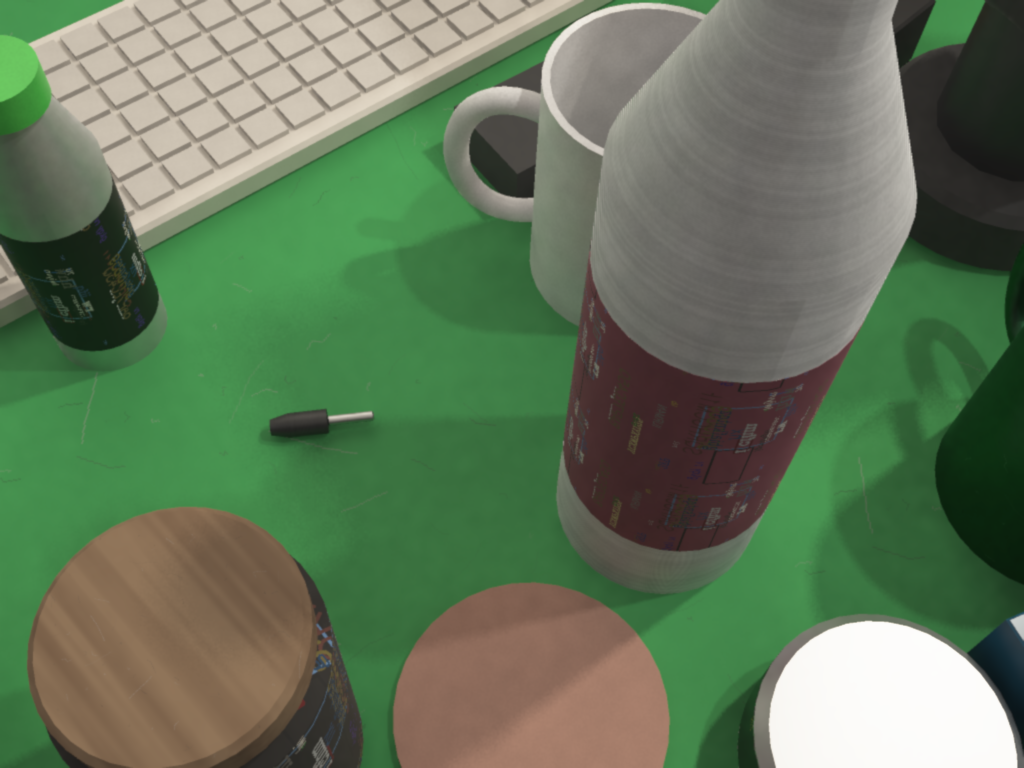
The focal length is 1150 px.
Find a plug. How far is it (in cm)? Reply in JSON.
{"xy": [313, 422], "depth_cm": 44.2}
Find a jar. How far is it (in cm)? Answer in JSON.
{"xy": [190, 652], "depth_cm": 27.9}
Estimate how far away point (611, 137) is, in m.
0.280
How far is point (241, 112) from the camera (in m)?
0.512
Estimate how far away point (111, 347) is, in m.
0.449
